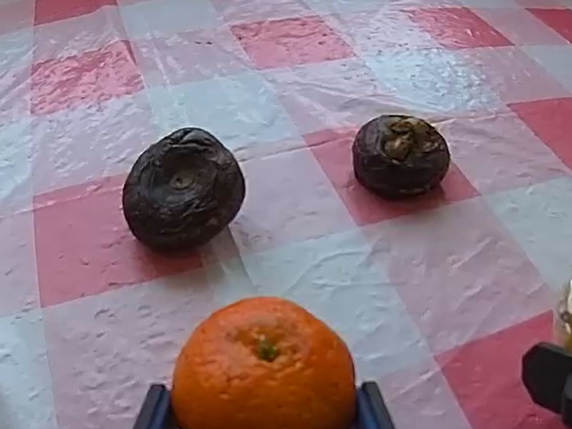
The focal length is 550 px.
Fingers open to 8.3 centimeters. Is the dark round fruit seen at column 181, row 195 narrow enough for them? Return a boolean. True
The small orange seen at column 266, row 384 is the goal; which way does the dark round fruit seen at column 181, row 195 move relative to the camera: farther or closer? closer
On the screen, to get to the small orange seen at column 266, row 384, which vertical direction does the dark round fruit seen at column 181, row 195 need to take? down
